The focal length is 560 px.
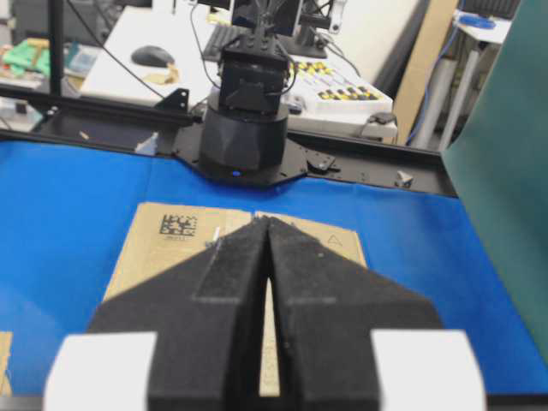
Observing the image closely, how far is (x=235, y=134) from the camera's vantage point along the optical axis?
0.770 m

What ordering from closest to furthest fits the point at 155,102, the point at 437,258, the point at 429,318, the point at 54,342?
the point at 429,318
the point at 54,342
the point at 437,258
the point at 155,102

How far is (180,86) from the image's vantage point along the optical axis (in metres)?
1.212

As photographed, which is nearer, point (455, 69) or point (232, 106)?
point (232, 106)

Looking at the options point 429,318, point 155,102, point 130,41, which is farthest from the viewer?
point 130,41

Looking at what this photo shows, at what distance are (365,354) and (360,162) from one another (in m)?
0.894

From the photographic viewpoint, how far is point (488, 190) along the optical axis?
31.79 inches

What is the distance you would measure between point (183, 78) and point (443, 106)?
2126 mm

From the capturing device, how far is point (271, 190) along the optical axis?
0.792 m

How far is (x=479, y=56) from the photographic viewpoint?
2555mm

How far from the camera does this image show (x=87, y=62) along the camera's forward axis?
276.6 cm

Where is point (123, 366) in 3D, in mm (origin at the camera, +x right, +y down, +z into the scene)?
(-18, 18, 66)

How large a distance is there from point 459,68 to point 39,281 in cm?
271.5

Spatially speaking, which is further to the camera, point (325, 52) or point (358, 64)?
point (358, 64)

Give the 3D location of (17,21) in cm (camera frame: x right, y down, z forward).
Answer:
(-135.5, -102.2, 297.2)

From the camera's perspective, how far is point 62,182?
0.711m

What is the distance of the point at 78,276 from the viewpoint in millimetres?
564

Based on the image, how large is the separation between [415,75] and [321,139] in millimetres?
2014

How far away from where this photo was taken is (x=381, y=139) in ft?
4.164

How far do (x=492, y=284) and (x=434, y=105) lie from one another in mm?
2363

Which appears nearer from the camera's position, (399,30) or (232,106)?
(232,106)

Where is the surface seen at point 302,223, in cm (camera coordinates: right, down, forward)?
(3.0, 1.1, 52.6)

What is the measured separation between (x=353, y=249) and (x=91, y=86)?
78.5 centimetres
